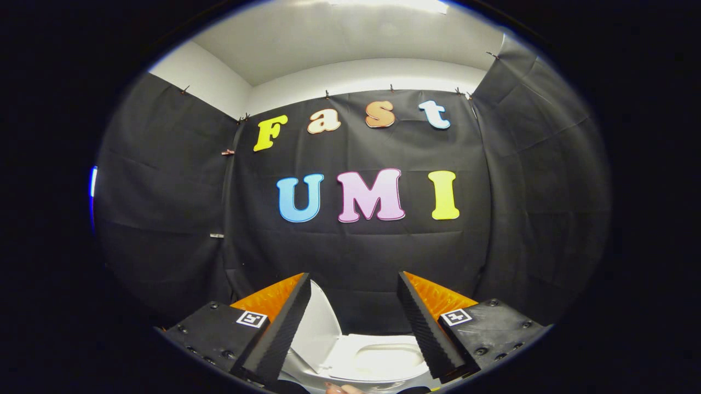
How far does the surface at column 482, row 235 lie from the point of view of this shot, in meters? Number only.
0.831

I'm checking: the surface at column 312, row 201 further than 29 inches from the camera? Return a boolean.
true

